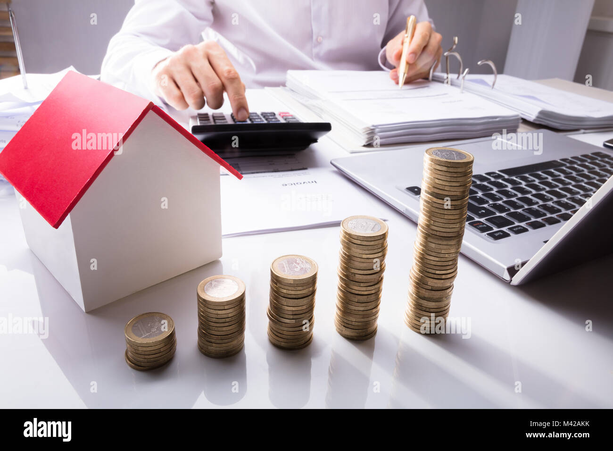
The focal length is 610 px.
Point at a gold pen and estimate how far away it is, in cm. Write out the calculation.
Position in the image: (406, 50)
Endpoints: (400, 88), (412, 16)
Size in pixels = sqrt((412 - 400)**2 + (88 - 16)**2) = 73 px
Actual size ~ 8.8 cm
Depth = focal length * actual size / size in pixels = 610 * 8.8 / 73 = 73.5 cm
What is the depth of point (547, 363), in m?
0.365
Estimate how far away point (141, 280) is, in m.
0.397
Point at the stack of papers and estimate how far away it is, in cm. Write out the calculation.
Position in the image: (396, 107)
Endpoints: (287, 87), (517, 126)
Size in pixels = sqrt((517 - 287)**2 + (126 - 87)**2) = 233 px
Actual size ~ 24.5 cm
Depth = focal length * actual size / size in pixels = 610 * 24.5 / 233 = 64.1 cm
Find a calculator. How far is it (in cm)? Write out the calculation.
Position in the image: (255, 133)
Endpoints: (192, 132), (329, 130)
Size in pixels = sqrt((329 - 192)**2 + (132 - 130)**2) = 137 px
Actual size ~ 12.1 cm
Depth = focal length * actual size / size in pixels = 610 * 12.1 / 137 = 53.9 cm
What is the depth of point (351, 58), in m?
0.908
